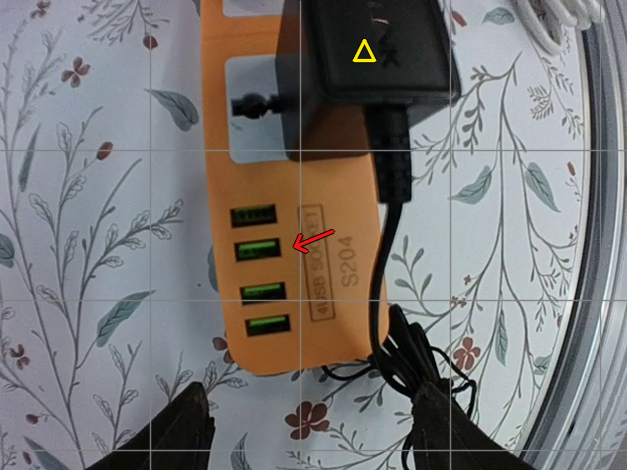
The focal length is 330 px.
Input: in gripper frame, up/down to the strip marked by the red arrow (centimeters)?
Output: Up: 4.4 centimetres.
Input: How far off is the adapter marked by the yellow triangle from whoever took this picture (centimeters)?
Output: 4.6 centimetres.
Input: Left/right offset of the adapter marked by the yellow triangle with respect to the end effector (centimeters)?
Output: Right: 0.8 centimetres.
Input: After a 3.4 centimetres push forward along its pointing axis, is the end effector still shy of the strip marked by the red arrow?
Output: No.
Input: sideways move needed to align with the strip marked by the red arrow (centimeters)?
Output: Left: 0.5 centimetres.
